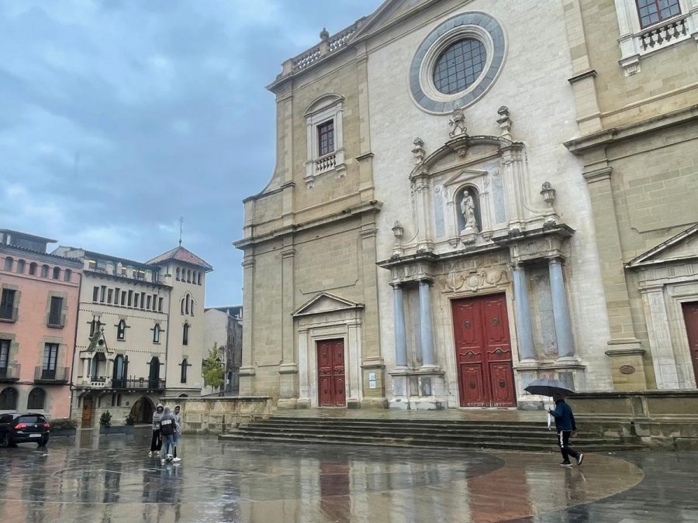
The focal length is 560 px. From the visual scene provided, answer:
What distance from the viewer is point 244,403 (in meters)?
20.8

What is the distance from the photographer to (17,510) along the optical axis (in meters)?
6.90

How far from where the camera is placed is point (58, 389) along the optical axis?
118ft

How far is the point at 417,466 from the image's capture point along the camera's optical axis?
10612 mm

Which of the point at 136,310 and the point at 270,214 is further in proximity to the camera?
the point at 136,310

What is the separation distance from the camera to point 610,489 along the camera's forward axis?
26.0 ft

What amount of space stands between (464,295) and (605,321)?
436 centimetres

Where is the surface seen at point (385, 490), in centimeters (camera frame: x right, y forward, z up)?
(51, 798, -325)

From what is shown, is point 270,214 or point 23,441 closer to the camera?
point 23,441

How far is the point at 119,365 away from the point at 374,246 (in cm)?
2775

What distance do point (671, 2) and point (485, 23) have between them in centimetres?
586

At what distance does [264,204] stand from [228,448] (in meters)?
13.3

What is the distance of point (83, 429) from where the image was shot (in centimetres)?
3553

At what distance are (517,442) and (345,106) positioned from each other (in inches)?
627

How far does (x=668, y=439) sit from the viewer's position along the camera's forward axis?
1267 cm

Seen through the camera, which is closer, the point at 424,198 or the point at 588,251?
the point at 588,251

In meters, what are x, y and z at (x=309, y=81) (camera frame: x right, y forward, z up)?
(-1.84, 25.87, 8.34)

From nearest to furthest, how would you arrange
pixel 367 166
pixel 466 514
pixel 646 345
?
pixel 466 514 < pixel 646 345 < pixel 367 166

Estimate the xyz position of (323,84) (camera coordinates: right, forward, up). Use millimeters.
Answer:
(-1167, 25378, 8022)

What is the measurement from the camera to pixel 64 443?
21.4 m

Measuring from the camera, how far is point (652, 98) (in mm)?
16905

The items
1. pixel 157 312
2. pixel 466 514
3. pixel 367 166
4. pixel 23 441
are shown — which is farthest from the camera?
pixel 157 312

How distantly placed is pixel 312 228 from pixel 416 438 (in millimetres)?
11049
